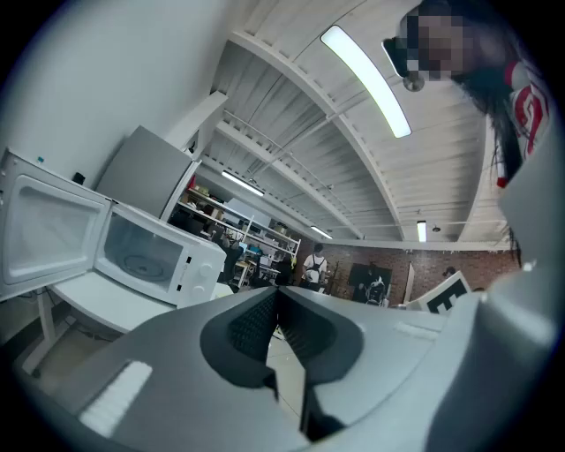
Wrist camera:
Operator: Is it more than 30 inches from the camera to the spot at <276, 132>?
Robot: yes
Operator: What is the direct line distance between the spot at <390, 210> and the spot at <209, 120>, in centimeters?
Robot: roughly 341.3 centimeters
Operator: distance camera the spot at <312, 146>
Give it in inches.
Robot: roughly 73.7 inches
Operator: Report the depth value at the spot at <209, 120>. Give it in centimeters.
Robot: roughly 136.7 centimeters
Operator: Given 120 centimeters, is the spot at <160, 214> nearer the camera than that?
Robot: yes
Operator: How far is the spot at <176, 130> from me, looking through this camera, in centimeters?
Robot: roughly 102.6 centimeters
